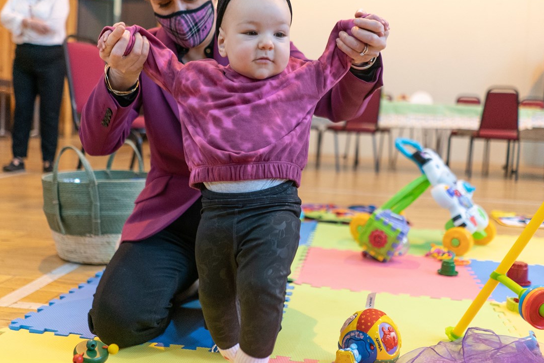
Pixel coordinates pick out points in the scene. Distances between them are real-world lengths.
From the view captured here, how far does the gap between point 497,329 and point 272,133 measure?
0.96 m

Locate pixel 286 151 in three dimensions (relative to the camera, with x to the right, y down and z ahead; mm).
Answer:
(27, -56, 1113)

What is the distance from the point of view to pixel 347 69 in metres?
1.20

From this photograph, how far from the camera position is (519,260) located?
244 centimetres

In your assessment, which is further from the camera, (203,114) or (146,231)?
(146,231)

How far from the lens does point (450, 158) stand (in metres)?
8.33

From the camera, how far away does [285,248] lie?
3.49 feet

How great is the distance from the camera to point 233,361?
3.57ft

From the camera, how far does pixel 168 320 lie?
1.52m

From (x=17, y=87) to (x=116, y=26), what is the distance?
11.1ft

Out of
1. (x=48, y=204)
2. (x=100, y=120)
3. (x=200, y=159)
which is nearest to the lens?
(x=200, y=159)

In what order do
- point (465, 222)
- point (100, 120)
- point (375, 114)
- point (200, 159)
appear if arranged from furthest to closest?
point (375, 114), point (465, 222), point (100, 120), point (200, 159)

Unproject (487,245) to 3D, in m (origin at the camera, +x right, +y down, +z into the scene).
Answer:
(0.98, 0.29, 2.78)

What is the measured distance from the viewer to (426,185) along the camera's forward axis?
8.86 feet

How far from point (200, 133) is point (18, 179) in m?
3.34

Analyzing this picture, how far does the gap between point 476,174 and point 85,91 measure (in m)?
4.33

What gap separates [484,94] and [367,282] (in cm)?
684

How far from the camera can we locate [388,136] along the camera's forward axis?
825cm

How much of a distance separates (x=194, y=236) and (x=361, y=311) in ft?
1.58

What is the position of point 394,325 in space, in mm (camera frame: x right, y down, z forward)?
(277, 324, 1381)

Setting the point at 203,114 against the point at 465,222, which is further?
the point at 465,222

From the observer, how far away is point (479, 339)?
144 centimetres

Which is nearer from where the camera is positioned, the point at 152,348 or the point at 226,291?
the point at 226,291
